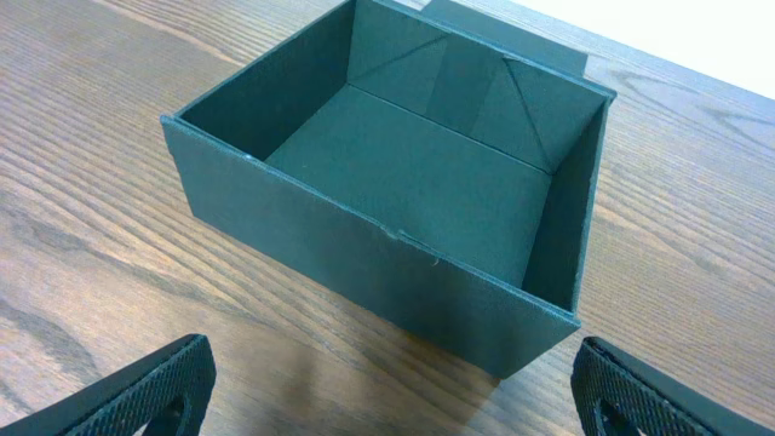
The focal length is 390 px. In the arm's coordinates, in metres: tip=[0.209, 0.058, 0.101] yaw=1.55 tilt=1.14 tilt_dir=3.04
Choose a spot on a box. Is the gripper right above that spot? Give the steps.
Box: at (389, 155)
Going straight down, the gripper lands: below the image
Gap right in the image ≈ 0.019 m
Gap up in the image ≈ 0.193 m
Image right, in the arm's axes = (cos(yaw), sin(yaw)) = (cos(1.55), sin(1.55)) = (0.021, 1.000)
Image up, in the arm's axes = (-sin(yaw), cos(yaw)) = (-1.000, 0.021)
Move = gap right × image right + gap up × image up = 0.019 × (0.021, 1.000) + 0.193 × (-1.000, 0.021) = (-0.193, 0.023) m
Goal = tip + move = (0.209, 0.058) + (-0.193, 0.023) = (0.016, 0.081) m
Distance to move = √((-0.193)² + 0.023²) = 0.194 m
Lined up (within 0.02 m)? 0.194 ≥ 0.02, so no
